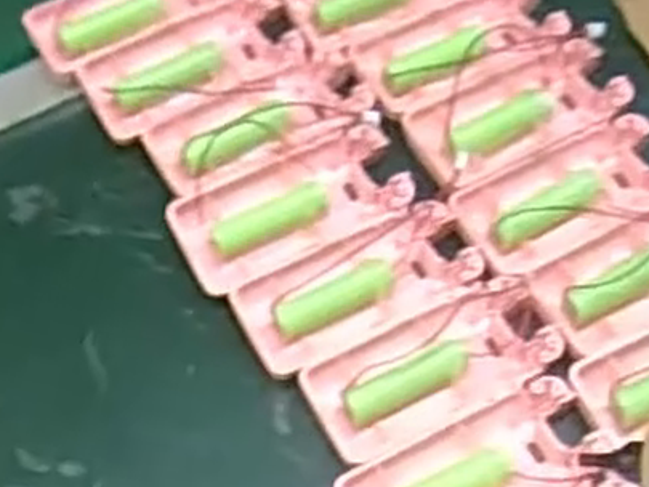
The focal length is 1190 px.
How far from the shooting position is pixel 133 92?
0.525 m

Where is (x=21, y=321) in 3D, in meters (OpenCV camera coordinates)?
(-0.121, 0.031, 0.478)

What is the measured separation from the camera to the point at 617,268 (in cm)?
46.2

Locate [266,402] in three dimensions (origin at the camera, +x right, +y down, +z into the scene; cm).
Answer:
(-2.2, 6.1, 45.0)

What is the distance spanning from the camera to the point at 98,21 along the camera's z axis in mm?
542

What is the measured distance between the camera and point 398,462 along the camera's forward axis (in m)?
0.423

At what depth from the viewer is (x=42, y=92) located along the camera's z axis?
1.767 ft

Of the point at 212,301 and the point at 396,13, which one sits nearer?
the point at 212,301

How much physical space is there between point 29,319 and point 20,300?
1.0 centimetres

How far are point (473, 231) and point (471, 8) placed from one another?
121 mm

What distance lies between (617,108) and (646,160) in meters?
0.029

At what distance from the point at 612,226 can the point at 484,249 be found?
0.053 metres

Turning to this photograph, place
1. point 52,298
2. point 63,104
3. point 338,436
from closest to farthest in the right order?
point 338,436, point 52,298, point 63,104

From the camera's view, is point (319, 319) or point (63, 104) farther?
point (63, 104)

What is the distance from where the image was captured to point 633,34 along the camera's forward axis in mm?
547

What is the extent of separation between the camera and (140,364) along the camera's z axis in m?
0.463

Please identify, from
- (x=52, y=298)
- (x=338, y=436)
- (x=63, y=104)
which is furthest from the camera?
(x=63, y=104)

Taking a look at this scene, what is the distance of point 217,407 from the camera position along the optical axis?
45.1cm

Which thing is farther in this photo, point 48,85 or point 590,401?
point 48,85

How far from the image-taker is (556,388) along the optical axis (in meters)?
0.438

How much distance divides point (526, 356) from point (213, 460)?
124 millimetres

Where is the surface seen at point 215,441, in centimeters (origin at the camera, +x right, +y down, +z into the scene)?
(-4.1, 7.4, 44.4)

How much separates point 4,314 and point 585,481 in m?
0.237
